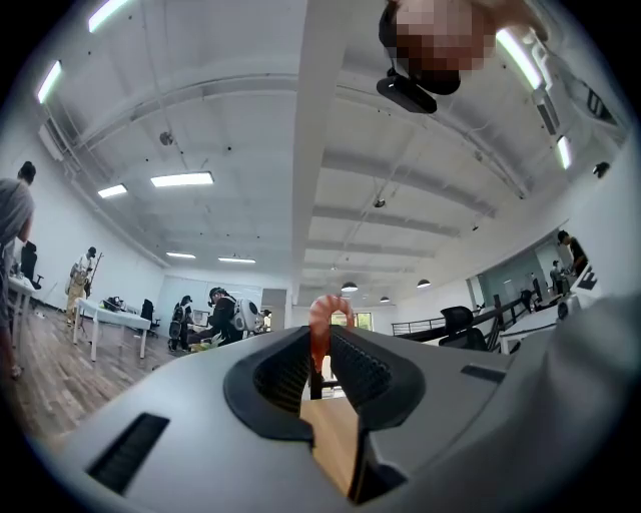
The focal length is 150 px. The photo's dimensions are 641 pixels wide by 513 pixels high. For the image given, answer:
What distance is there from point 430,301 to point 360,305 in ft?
10.16

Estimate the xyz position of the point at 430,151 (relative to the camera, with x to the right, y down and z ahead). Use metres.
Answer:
(1.982, -1.811, 2.016)

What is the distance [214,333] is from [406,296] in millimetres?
7361

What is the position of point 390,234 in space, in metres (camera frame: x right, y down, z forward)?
(2.272, -0.596, 4.511)

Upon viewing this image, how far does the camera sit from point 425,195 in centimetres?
305.0

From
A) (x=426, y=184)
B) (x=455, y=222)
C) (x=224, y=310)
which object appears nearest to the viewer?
(x=224, y=310)

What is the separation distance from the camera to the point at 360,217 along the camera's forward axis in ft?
12.47

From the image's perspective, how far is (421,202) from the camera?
3.27 meters

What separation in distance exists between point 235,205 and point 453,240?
7.36 m

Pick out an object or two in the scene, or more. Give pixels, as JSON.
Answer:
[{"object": "shrimp", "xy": [324, 319]}]

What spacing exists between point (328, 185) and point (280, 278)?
3.71m

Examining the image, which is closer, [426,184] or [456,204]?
[426,184]

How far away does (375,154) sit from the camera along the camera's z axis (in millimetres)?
2259

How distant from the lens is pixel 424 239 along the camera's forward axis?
186.46 inches

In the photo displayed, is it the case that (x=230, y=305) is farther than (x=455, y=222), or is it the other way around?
(x=455, y=222)

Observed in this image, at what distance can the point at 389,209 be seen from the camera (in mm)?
3572

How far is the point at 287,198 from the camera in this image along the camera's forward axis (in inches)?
127.42

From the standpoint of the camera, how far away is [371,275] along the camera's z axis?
6.56 meters
